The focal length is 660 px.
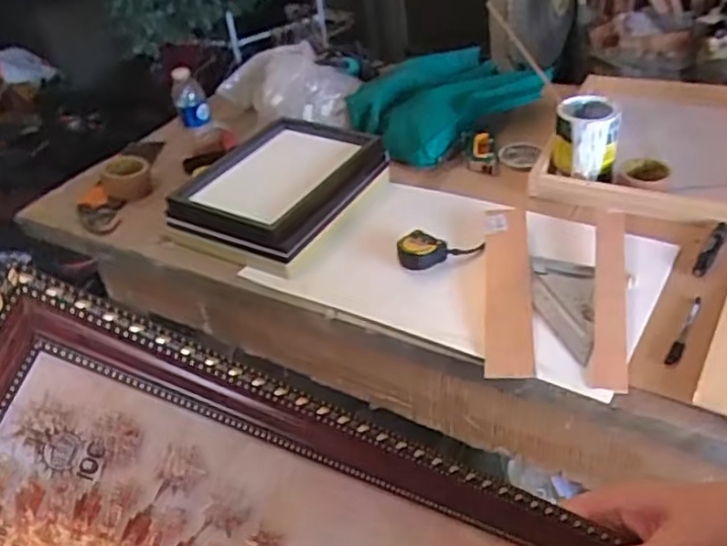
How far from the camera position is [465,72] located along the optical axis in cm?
144.8

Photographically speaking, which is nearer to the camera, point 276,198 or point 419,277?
point 419,277

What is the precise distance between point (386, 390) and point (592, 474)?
334 mm

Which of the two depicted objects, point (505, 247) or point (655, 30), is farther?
point (655, 30)

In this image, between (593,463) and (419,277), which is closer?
(593,463)

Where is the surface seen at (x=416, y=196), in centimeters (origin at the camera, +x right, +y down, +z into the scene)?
(10.1, -14.5, 125.2)

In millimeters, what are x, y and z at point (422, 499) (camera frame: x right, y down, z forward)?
(30, 113, 329)

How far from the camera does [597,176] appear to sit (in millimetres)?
1162

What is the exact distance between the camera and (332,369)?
1.13 m

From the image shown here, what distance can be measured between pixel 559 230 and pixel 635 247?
14.4 cm

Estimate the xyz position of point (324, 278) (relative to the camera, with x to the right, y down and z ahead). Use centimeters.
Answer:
(-6.0, 0.9, 103.4)

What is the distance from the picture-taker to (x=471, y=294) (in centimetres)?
99.6

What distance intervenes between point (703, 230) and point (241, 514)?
3.233 feet

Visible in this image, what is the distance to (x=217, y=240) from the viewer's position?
3.728 feet

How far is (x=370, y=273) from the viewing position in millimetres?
1028

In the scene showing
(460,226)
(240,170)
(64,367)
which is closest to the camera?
(64,367)

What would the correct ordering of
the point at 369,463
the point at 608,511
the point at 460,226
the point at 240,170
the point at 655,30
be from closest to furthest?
the point at 369,463
the point at 608,511
the point at 460,226
the point at 240,170
the point at 655,30

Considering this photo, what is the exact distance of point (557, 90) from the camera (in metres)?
1.38

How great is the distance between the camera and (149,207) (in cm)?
133.8

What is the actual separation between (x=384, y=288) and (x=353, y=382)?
201 millimetres

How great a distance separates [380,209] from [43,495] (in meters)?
0.94

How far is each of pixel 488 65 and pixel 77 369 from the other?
1.37 m

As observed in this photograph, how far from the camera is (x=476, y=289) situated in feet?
3.32
